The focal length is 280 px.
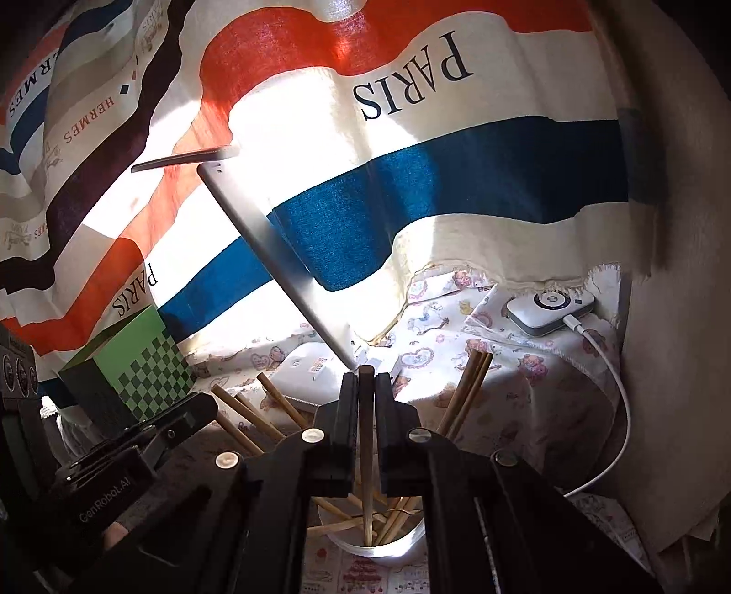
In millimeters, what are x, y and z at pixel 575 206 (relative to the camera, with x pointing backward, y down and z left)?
(-135, -65, -135)

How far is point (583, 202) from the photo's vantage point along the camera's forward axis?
14.3 cm

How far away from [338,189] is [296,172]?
28 mm

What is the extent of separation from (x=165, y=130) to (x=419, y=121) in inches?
10.91

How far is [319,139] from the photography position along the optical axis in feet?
0.465

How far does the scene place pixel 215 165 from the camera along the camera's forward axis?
0.185m

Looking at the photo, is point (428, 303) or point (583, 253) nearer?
point (583, 253)

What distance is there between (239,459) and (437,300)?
285mm

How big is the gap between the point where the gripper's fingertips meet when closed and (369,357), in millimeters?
116

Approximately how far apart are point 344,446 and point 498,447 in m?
0.254

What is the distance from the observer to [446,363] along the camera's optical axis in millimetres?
249

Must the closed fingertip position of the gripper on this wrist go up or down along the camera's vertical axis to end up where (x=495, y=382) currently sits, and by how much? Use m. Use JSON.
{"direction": "down", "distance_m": 0.027}

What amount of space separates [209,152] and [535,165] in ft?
0.758

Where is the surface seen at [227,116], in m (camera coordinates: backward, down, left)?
(-0.145, -0.134, 0.097)

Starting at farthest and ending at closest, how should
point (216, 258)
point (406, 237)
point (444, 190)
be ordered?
point (216, 258), point (406, 237), point (444, 190)

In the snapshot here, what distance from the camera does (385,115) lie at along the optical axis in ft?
0.625

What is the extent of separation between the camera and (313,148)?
14.3cm

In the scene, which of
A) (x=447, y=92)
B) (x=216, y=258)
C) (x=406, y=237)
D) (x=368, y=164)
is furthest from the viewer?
(x=216, y=258)

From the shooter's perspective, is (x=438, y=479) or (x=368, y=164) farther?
(x=368, y=164)

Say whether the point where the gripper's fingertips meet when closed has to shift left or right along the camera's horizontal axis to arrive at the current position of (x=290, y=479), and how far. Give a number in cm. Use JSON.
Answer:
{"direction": "left", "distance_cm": 2.0}

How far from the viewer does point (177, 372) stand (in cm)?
32.3

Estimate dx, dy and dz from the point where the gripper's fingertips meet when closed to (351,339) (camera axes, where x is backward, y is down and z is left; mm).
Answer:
(-96, -12, 13)

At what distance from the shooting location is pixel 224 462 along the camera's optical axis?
0.206ft

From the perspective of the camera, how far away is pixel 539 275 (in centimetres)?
15.9

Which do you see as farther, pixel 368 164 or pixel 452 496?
pixel 368 164

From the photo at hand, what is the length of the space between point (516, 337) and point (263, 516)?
0.256 metres

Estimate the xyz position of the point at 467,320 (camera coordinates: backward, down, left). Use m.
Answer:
(-0.278, 0.012, -0.105)
